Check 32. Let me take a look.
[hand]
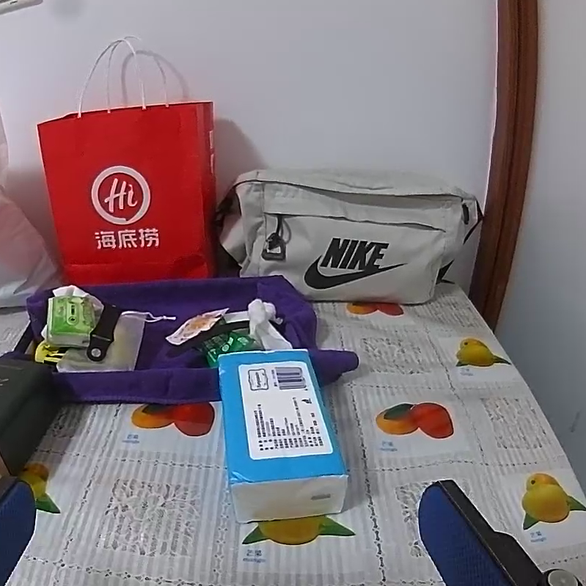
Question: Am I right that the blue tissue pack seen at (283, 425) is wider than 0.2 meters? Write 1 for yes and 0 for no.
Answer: 0

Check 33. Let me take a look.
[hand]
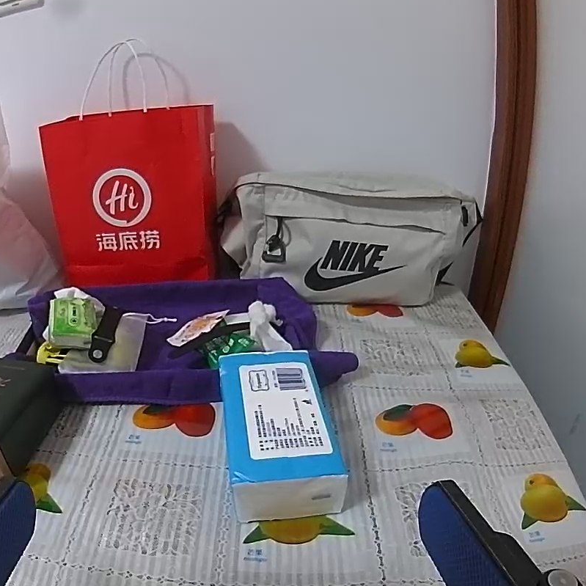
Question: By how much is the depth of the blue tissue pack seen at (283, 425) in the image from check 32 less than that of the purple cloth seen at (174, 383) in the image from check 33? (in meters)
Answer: 0.102 meters.

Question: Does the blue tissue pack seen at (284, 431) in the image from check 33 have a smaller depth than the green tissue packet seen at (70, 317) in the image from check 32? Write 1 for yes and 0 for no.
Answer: 1

